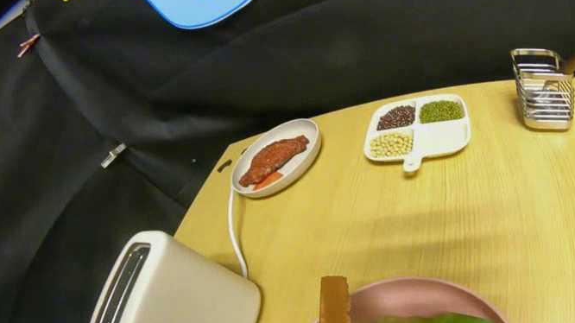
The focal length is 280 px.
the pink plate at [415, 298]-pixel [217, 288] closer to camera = pink plate at [415, 298]
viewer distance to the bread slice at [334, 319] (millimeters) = 111
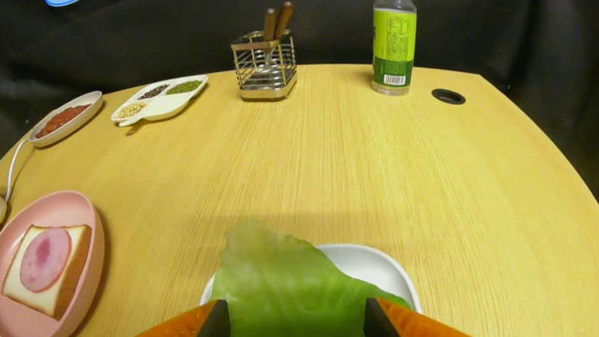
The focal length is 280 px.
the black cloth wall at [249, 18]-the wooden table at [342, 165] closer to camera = wooden table
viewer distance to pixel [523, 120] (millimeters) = 346
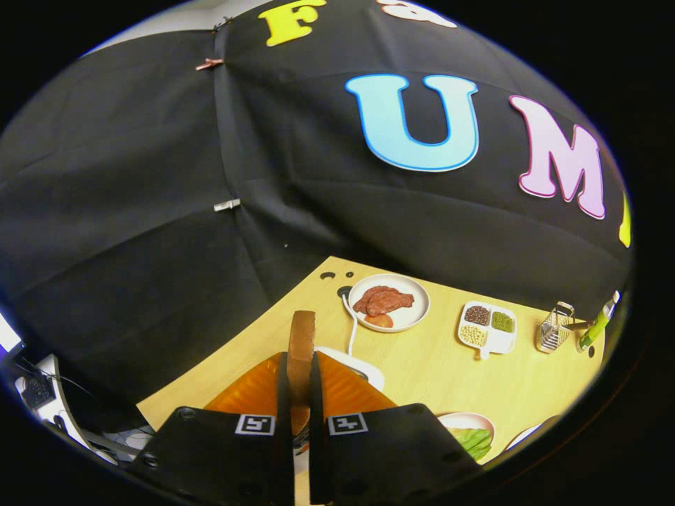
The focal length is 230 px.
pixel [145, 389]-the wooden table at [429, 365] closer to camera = wooden table at [429, 365]
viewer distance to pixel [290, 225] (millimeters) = 857
